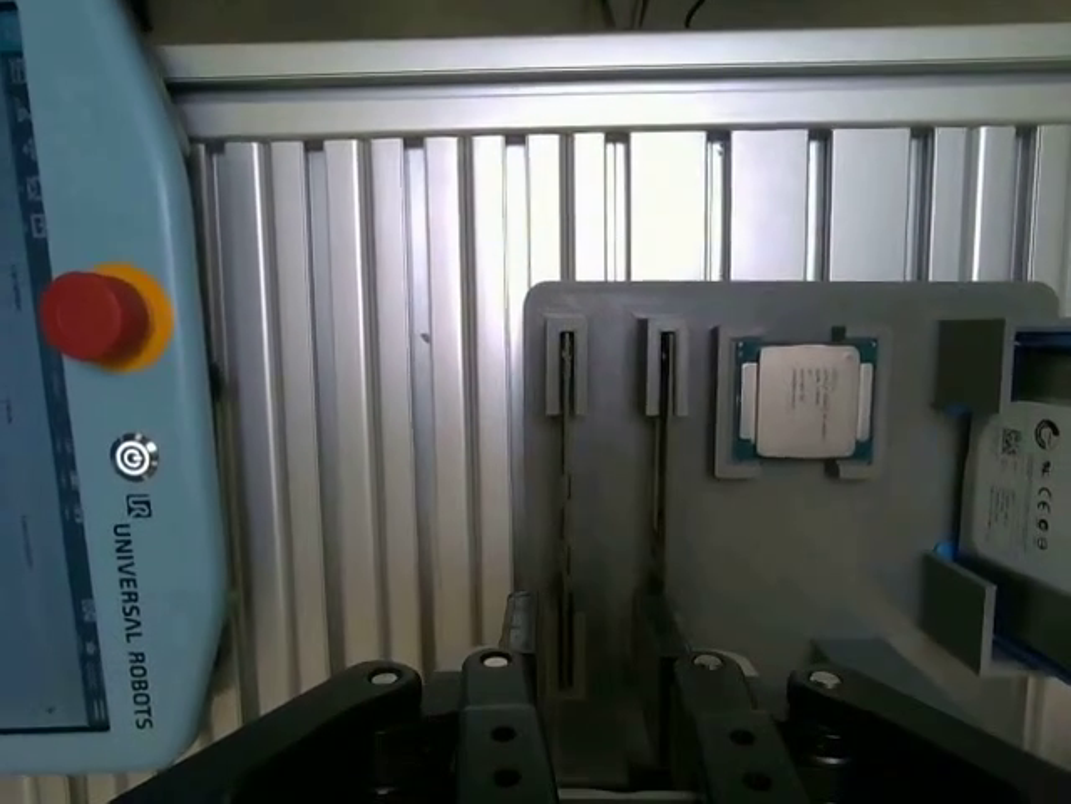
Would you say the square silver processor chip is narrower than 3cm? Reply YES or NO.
NO.
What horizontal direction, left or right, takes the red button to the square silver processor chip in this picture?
right
